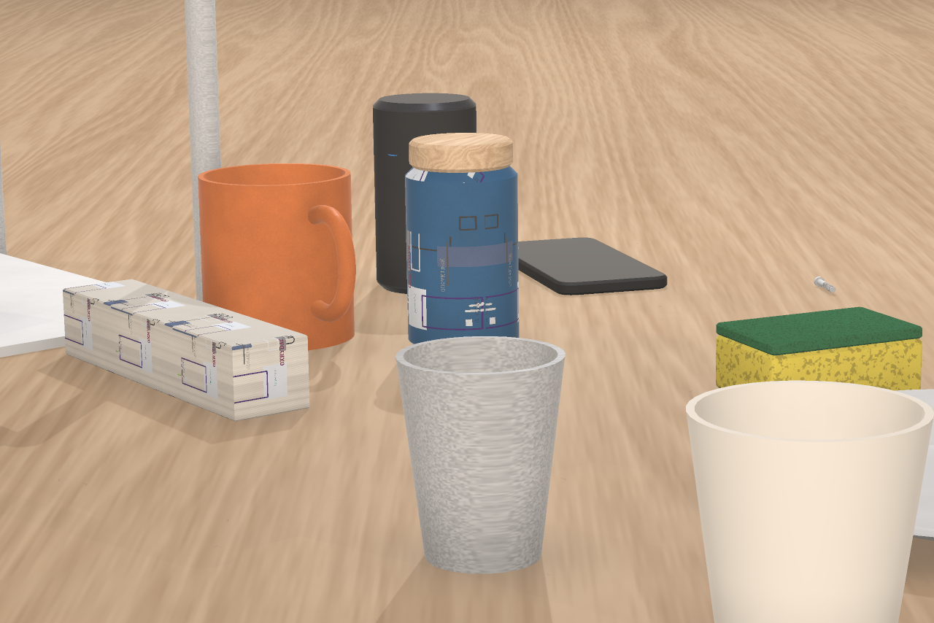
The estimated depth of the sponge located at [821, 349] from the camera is 115 centimeters.
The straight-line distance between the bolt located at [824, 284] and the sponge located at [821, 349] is 30 centimeters.
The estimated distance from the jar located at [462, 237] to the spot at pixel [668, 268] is 30 centimeters.
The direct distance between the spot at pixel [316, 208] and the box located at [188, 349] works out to 14 centimeters.
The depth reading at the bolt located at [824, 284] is 144 centimeters.
